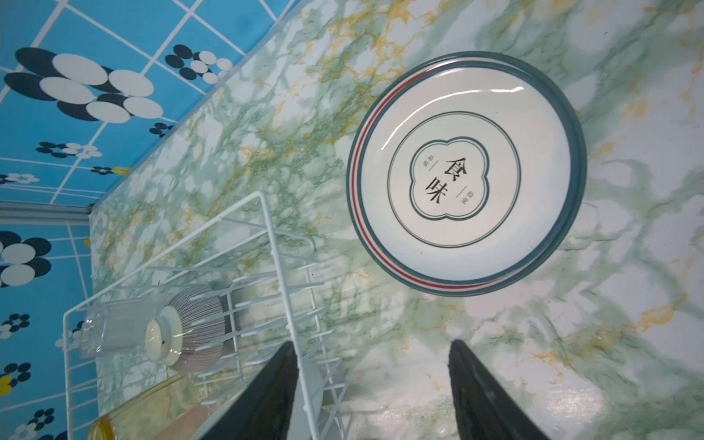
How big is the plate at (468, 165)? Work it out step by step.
True size: about 19.5 cm
Edges: (462, 295), (471, 52)
Size in the image = sqrt((471 - 462)^2 + (295 - 52)^2) = 243 px
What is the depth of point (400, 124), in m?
0.252
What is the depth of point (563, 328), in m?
0.197
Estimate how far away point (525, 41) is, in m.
0.223
